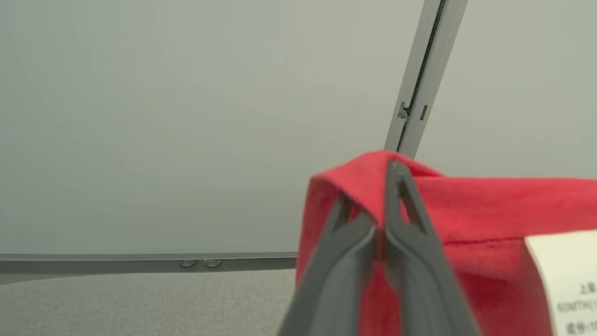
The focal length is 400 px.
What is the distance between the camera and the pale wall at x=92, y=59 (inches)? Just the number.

26.1

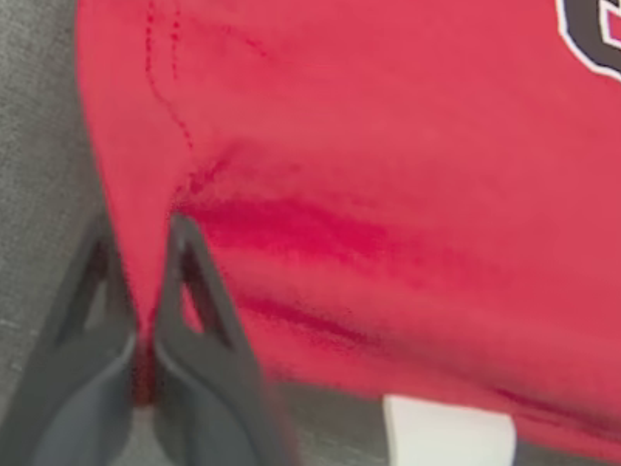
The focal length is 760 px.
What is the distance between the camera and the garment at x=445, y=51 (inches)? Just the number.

7.9

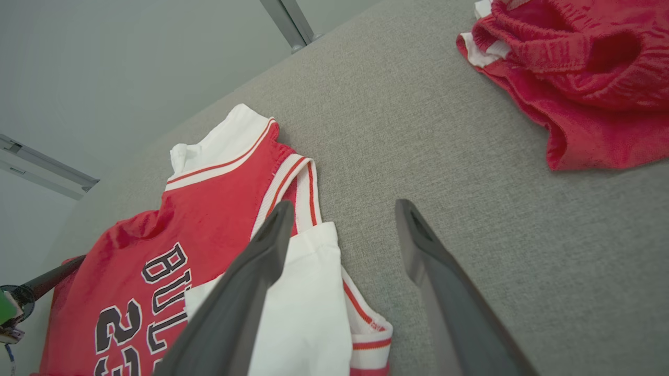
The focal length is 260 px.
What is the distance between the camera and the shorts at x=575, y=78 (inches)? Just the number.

5.1

